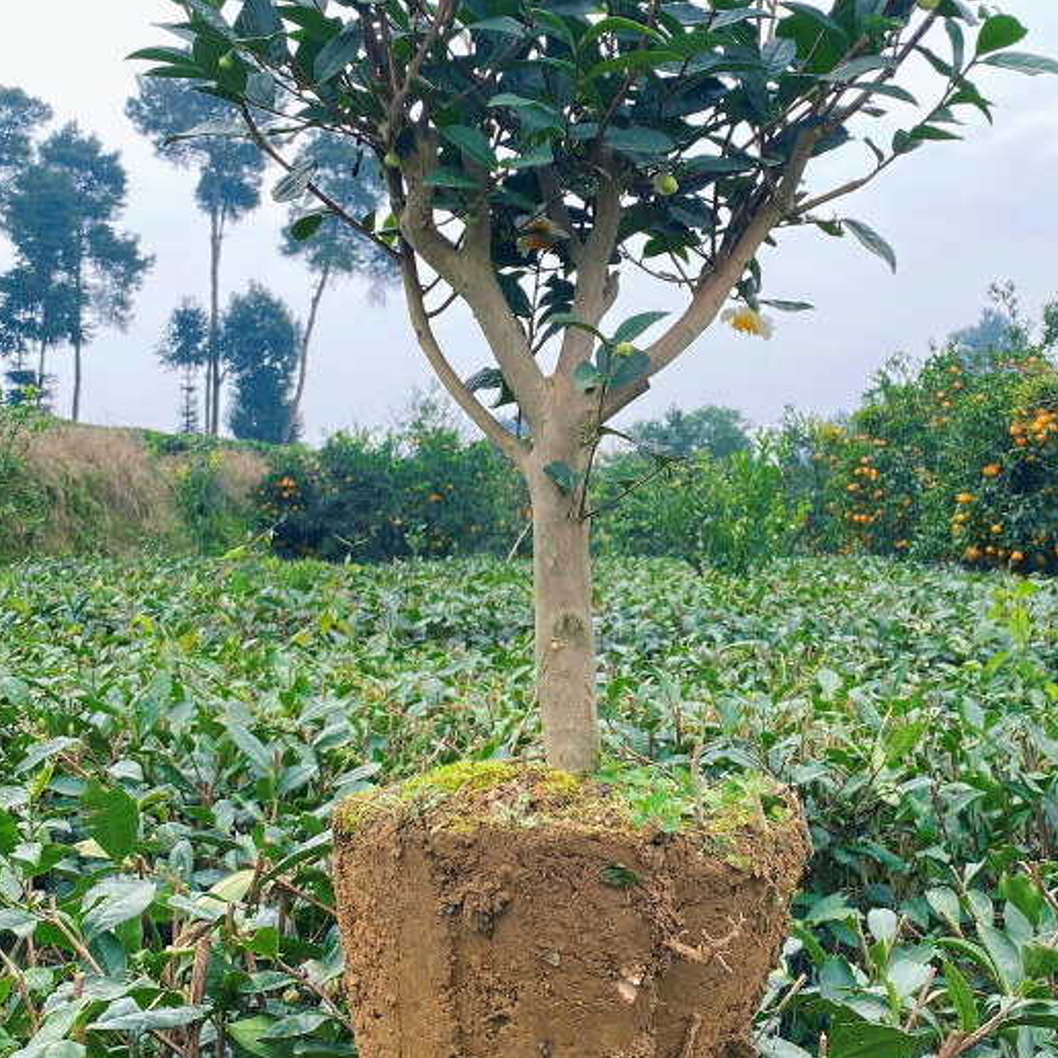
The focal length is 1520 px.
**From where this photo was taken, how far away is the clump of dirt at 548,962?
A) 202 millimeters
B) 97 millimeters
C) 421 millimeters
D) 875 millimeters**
D

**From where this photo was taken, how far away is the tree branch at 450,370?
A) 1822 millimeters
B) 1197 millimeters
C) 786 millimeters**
B

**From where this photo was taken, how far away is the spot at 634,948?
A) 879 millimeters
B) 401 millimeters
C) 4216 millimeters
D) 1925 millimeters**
A

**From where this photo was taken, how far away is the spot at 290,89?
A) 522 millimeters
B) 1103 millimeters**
B

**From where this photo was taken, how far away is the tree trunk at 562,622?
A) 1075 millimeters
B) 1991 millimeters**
A

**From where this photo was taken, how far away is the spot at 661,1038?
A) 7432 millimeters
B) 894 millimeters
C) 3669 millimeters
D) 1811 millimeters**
B

